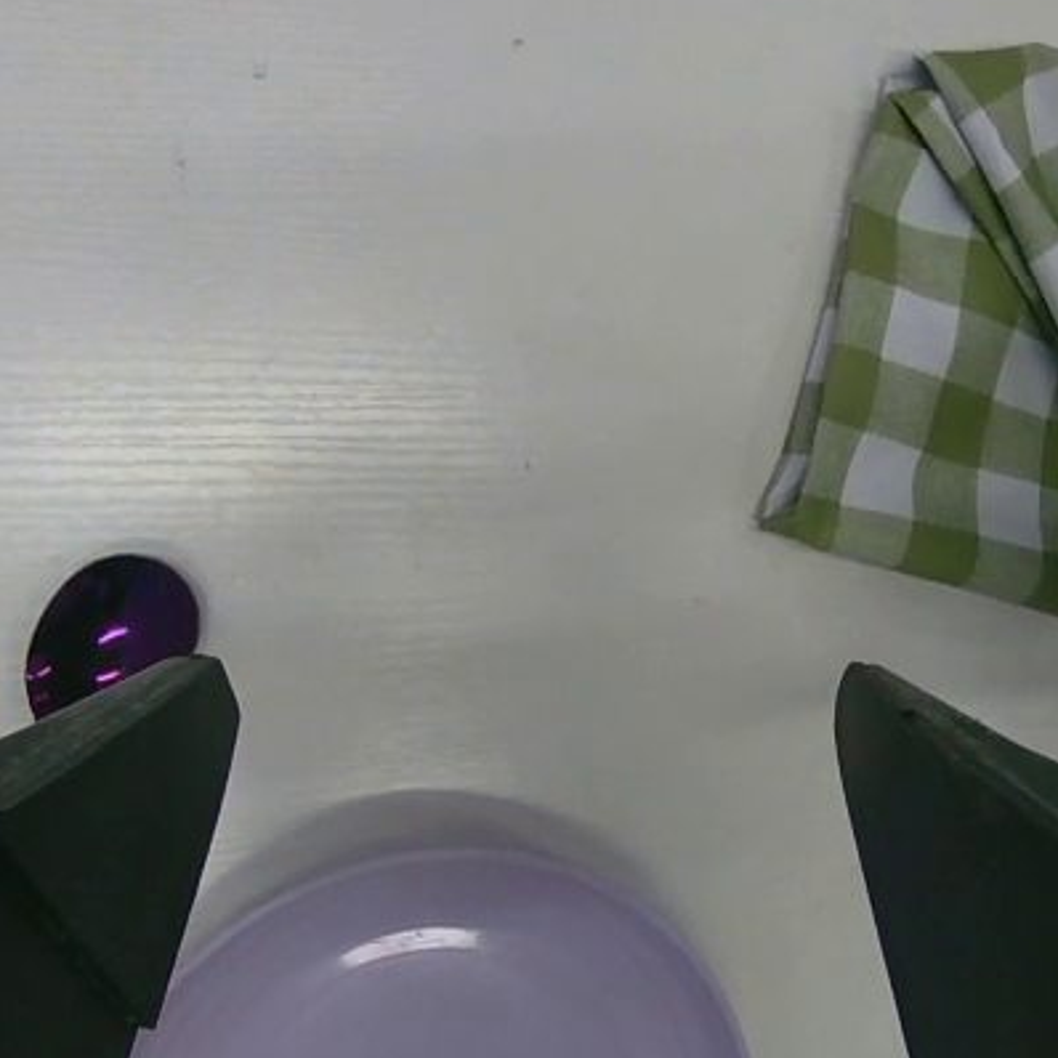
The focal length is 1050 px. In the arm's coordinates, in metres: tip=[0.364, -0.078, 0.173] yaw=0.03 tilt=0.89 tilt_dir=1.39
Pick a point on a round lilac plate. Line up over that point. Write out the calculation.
Round lilac plate: pixel (453, 1019)
Going straight down, the gripper lands at: (401, 604)
Offset right in the picture ≈ 0.016 m
Offset up in the picture ≈ -0.126 m
Picture right, in the arm's axes = (cos(yaw), sin(yaw)) = (cos(0.03), sin(0.03)) = (1.000, 0.030)
Picture up, in the arm's axes = (-sin(yaw), cos(yaw)) = (-0.030, 1.000)
Move = offset right * picture right + offset up * picture up = 0.016 * (1.000, 0.030) + (-0.126) * (-0.030, 1.000) = (0.020, -0.126) m
Goal = tip + move = (0.364, -0.078) + (0.020, -0.126) = (0.384, -0.204) m
Distance to move = sqrt(0.020^2 + (-0.126)^2) = 0.128 m
Lined up before the move (within 0.02 m)? 0.128 >= 0.02, so no
